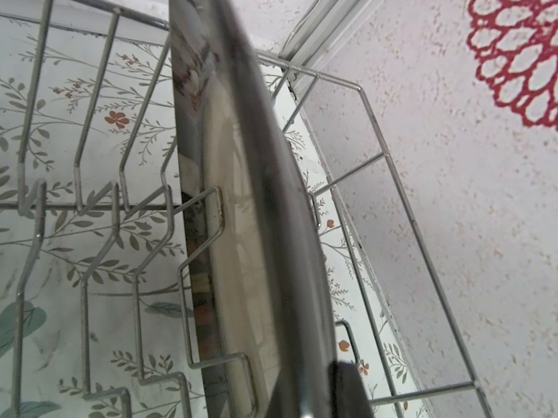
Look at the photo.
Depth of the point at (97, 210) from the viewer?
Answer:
roughly 24.5 cm
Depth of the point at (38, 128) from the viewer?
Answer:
roughly 24.6 cm
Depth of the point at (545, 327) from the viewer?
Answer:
roughly 30.7 cm
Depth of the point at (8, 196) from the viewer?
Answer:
roughly 22.2 cm
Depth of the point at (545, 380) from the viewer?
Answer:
roughly 31.4 cm
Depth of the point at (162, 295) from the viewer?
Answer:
roughly 24.7 cm
